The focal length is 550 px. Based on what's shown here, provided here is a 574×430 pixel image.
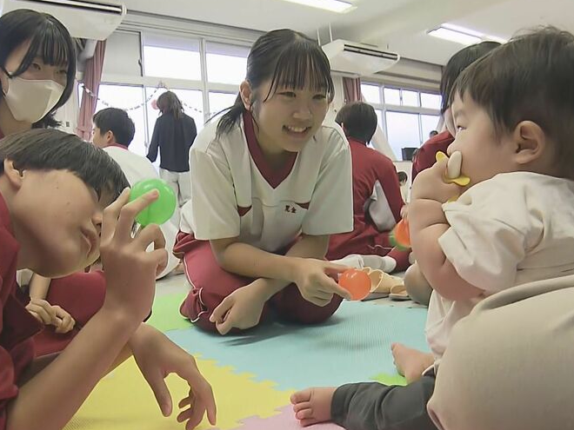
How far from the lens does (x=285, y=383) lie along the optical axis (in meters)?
1.00

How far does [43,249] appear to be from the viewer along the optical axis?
64 cm

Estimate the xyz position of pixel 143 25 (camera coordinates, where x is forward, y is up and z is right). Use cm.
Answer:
(508, 178, -135)

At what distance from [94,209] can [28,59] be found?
90 cm

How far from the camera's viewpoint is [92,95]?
4.64 metres

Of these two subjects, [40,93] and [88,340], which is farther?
[40,93]

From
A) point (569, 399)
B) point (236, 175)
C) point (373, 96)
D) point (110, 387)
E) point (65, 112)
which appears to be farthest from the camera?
point (373, 96)

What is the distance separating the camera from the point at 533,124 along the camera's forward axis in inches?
25.0

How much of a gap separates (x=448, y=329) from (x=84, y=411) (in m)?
0.59

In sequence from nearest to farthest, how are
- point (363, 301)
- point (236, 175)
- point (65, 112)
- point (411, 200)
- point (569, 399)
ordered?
point (569, 399)
point (411, 200)
point (236, 175)
point (363, 301)
point (65, 112)

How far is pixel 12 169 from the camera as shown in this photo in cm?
67

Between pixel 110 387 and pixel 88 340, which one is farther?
pixel 110 387

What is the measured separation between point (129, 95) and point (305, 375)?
15.1ft

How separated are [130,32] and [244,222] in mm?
4219

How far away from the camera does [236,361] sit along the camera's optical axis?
1.17 m

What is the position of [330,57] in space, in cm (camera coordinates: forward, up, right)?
(562, 161, 44)

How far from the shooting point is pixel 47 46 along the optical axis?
4.50ft

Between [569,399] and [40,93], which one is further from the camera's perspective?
[40,93]

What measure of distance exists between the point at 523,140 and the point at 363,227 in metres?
1.80

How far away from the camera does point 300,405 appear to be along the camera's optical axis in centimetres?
80

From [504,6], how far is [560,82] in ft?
18.5

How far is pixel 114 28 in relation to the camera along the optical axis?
4.24 meters

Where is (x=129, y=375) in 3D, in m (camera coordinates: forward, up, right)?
(1.08, -0.32, -0.32)
